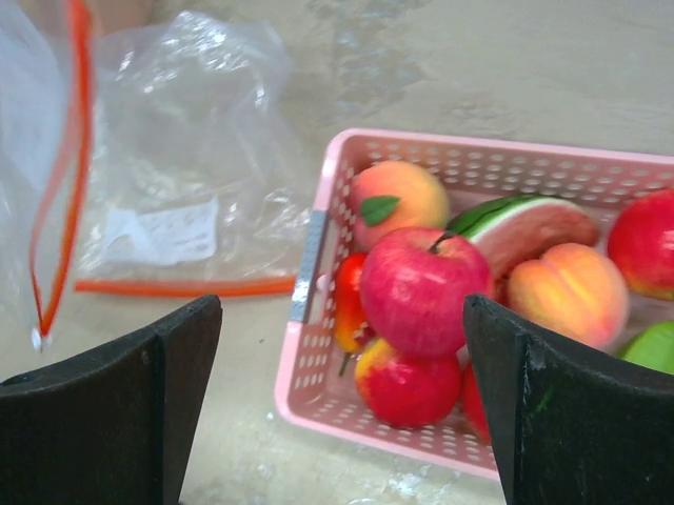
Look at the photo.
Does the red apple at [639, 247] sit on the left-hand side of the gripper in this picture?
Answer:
No.
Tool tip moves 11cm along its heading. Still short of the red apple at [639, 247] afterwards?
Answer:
No.
